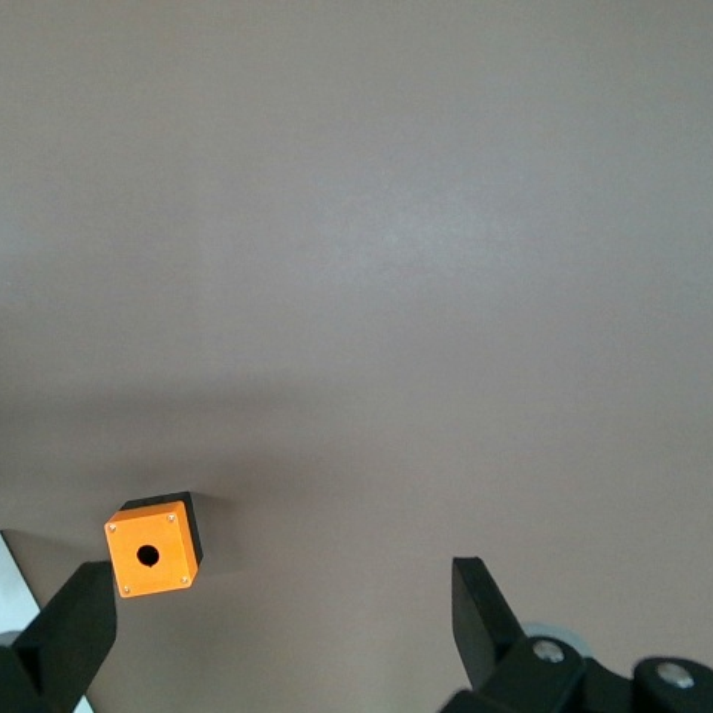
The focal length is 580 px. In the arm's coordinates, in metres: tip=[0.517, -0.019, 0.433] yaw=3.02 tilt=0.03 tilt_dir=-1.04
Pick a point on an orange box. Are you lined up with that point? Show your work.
Orange box: pixel (155, 545)
Spot straight below the gripper: (315, 378)
Offset right in the picture ≈ -0.155 m
Offset up in the picture ≈ -0.154 m
Picture right, in the arm's axes = (cos(yaw), sin(yaw)) = (cos(3.02), sin(3.02)) = (-0.993, 0.121)
Picture up, in the arm's axes = (-sin(yaw), cos(yaw)) = (-0.121, -0.993)
Move = offset right × picture right + offset up × picture up = -0.155 × (-0.993, 0.121) + (-0.154) × (-0.121, -0.993) = (0.173, 0.134) m
Goal = tip + move = (0.517, -0.019) + (0.173, 0.134) = (0.690, 0.115) m
Length of the move = √(0.173² + 0.134²) = 0.219 m
Lined up (within 0.02 m)? 0.219 ≥ 0.02, so no
